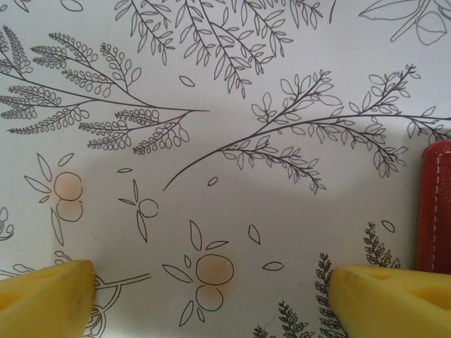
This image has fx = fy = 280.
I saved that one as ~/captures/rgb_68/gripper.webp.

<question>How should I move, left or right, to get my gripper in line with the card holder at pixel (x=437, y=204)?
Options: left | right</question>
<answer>right</answer>
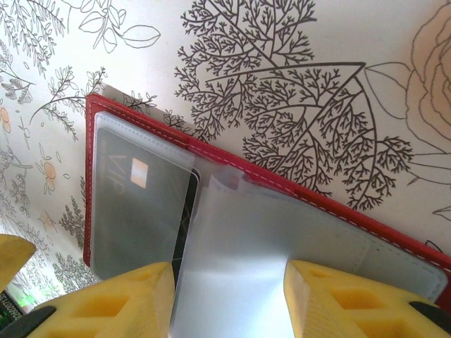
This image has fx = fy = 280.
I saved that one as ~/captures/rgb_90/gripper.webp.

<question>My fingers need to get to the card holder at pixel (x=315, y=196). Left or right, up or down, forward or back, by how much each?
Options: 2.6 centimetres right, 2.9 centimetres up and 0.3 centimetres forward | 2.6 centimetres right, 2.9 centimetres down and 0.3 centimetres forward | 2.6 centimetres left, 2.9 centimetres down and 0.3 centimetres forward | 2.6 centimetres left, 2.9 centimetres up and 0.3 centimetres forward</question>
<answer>2.6 centimetres right, 2.9 centimetres up and 0.3 centimetres forward</answer>
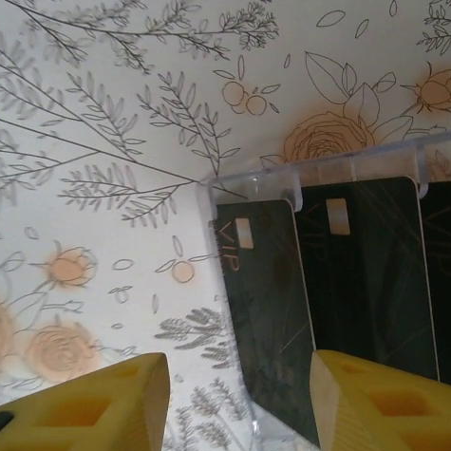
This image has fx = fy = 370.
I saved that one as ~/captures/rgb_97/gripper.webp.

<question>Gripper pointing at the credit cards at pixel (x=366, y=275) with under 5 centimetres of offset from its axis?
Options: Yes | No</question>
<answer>Yes</answer>
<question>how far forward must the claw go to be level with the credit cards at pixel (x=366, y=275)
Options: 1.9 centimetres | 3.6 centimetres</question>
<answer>1.9 centimetres</answer>
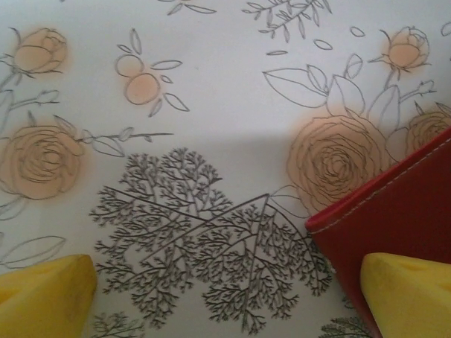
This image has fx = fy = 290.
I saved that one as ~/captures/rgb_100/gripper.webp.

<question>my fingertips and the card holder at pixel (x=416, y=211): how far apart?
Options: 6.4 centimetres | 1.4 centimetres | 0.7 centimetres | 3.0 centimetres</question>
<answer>6.4 centimetres</answer>
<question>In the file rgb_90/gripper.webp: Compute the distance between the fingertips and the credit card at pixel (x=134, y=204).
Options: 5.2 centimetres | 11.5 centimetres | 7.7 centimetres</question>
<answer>5.2 centimetres</answer>
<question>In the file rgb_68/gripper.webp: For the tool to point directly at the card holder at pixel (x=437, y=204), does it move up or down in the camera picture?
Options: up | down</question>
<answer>up</answer>
